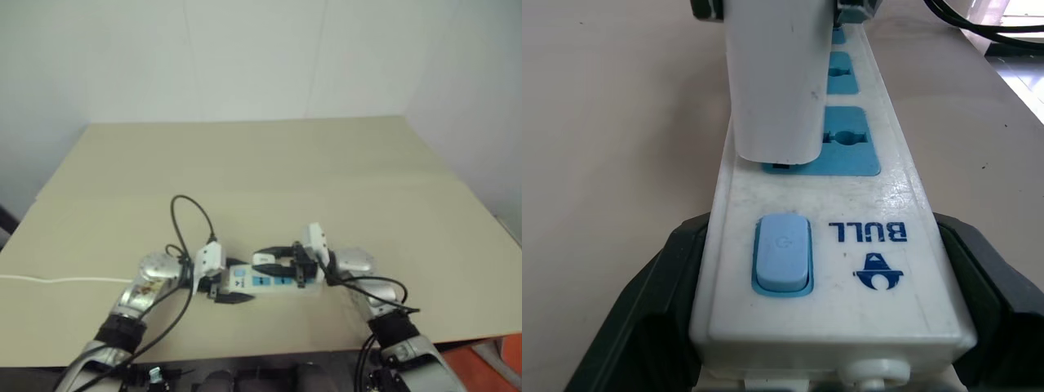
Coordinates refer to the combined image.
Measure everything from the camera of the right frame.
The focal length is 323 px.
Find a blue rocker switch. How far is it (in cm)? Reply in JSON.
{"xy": [783, 255], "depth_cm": 6.9}
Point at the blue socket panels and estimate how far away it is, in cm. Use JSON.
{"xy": [851, 140], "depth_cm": 10.2}
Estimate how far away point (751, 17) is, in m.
0.060
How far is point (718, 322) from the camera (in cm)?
6.2
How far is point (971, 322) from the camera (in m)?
0.064
